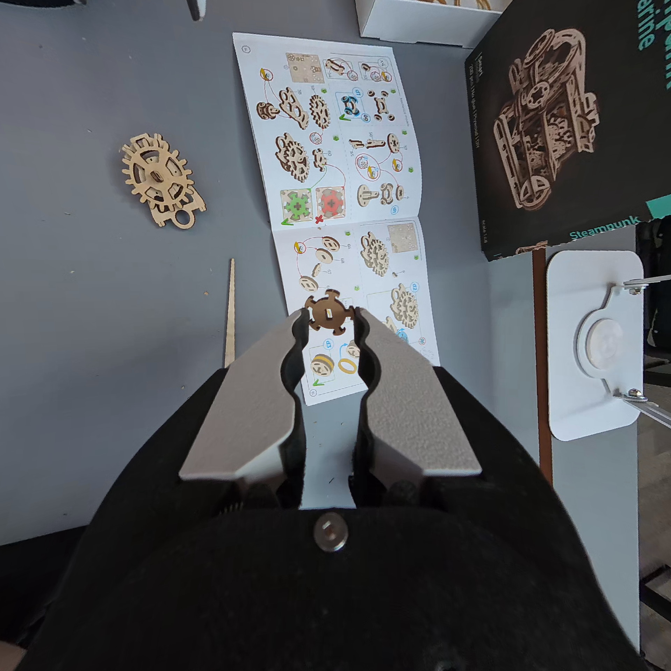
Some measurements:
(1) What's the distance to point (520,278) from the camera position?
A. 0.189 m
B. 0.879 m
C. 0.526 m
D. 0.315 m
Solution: D.
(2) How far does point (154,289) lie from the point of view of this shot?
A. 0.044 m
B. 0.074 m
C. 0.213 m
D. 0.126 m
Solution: C.
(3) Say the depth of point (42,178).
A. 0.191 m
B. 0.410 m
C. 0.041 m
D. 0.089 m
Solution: A.
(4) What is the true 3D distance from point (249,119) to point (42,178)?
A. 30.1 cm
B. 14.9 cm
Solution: B.
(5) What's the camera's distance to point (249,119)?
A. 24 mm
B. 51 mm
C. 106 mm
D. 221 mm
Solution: D.
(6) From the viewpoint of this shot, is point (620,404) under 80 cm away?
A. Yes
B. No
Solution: A.
